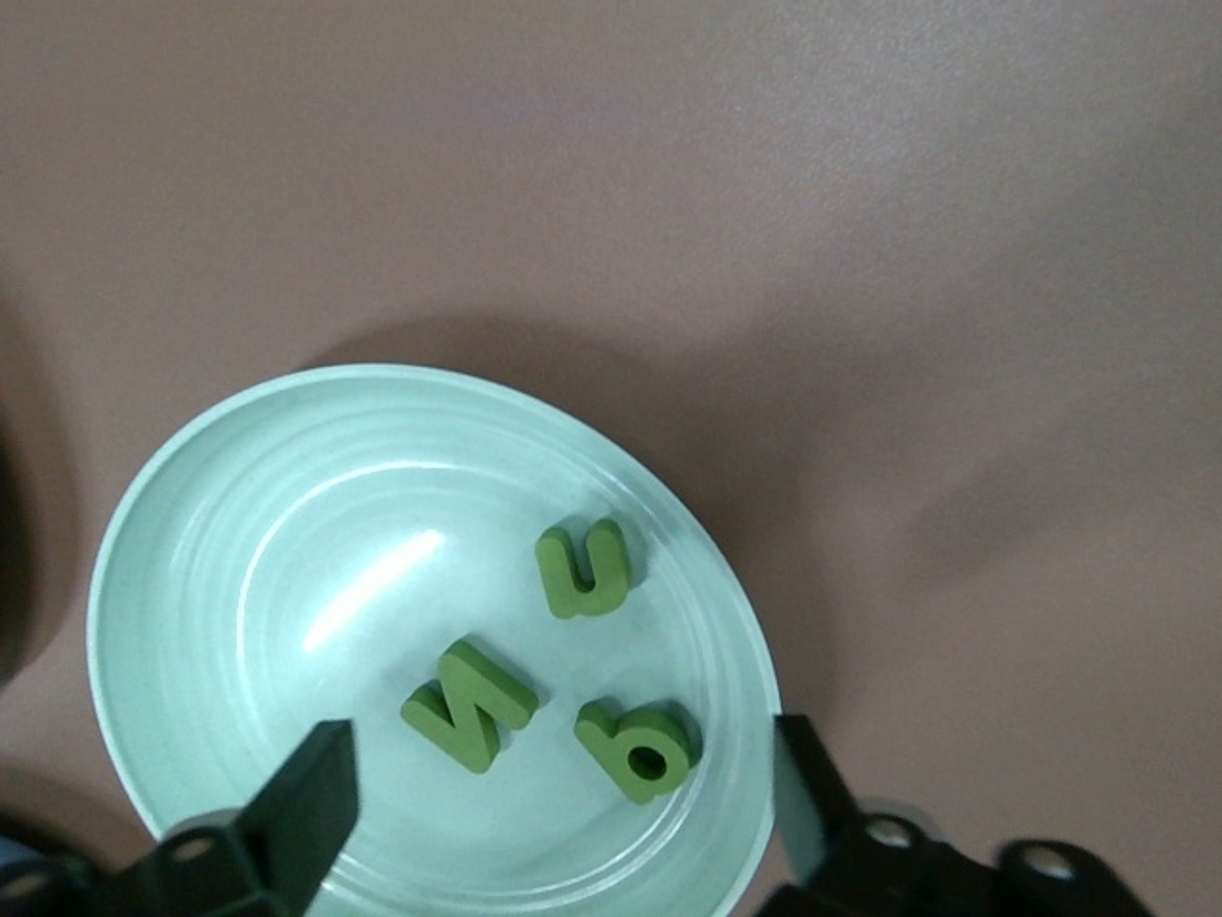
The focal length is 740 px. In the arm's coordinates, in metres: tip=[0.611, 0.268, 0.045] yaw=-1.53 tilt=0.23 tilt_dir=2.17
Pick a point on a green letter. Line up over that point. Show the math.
Green letter: pixel (482, 692)
Where the gripper would land: (605, 636)
Offset right in the picture ≈ -0.035 m
Offset up in the picture ≈ -0.017 m
Picture right, in the arm's axes = (cos(yaw), sin(yaw)) = (cos(-1.53), sin(-1.53)) = (0.041, -0.999)
Picture up, in the arm's axes = (-sin(yaw), cos(yaw)) = (0.999, 0.041)
Move = offset right × picture right + offset up × picture up = -0.035 × (0.041, -0.999) + (-0.017) × (0.999, 0.041) = (-0.018, 0.034) m
Goal = tip + move = (0.611, 0.268) + (-0.018, 0.034) = (0.593, 0.302) m
Length of the move = √((-0.018)² + 0.034²) = 0.038 m
Lined up already (within 0.02 m)? 0.038 ≥ 0.02, so no
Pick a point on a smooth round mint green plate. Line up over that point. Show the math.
Smooth round mint green plate: pixel (340, 524)
Where the gripper would land: (605, 636)
Offset right in the picture ≈ -0.078 m
Offset up in the picture ≈ 0.029 m
Picture right, in the arm's axes = (cos(yaw), sin(yaw)) = (cos(-1.53), sin(-1.53)) = (0.041, -0.999)
Picture up, in the arm's axes = (-sin(yaw), cos(yaw)) = (0.999, 0.041)
Move = offset right × picture right + offset up × picture up = -0.078 × (0.041, -0.999) + 0.029 × (0.999, 0.041) = (0.026, 0.079) m
Goal = tip + move = (0.611, 0.268) + (0.026, 0.079) = (0.637, 0.347) m
Length of the move = √(0.026² + 0.079²) = 0.083 m
Lined up already (within 0.02 m)? 0.083 ≥ 0.02, so no
